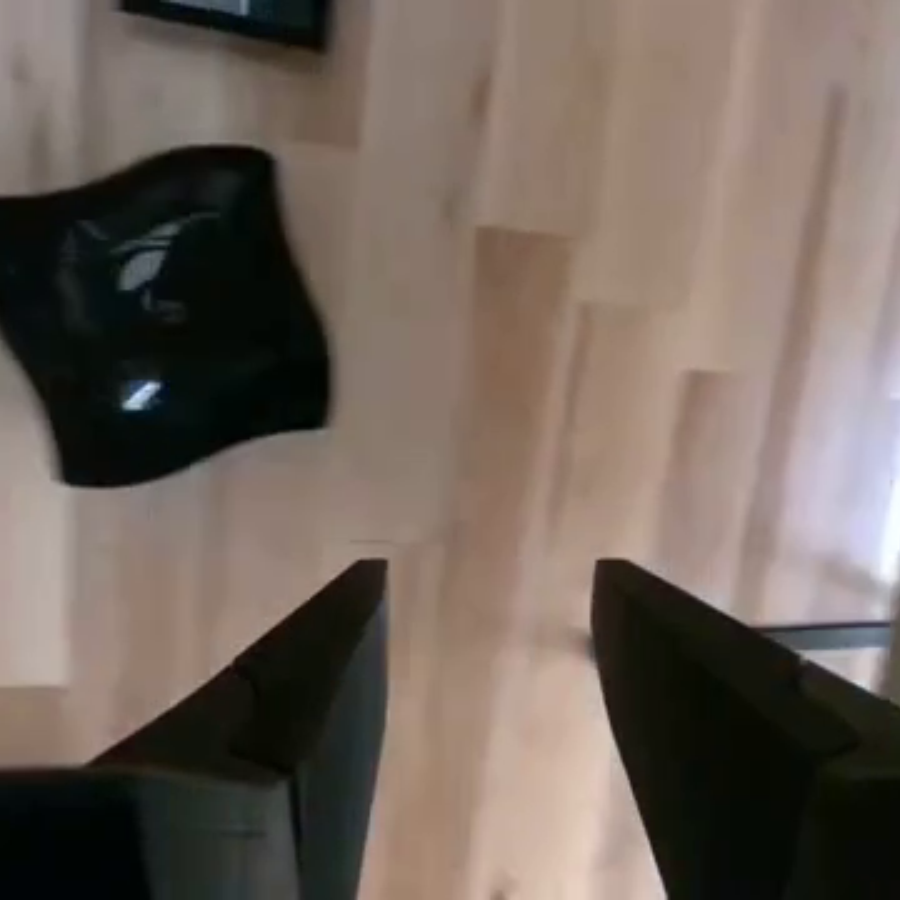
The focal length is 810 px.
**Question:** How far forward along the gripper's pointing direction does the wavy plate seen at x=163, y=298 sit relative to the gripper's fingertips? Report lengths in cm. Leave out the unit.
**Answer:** 14

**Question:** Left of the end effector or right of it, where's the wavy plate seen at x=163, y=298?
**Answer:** left

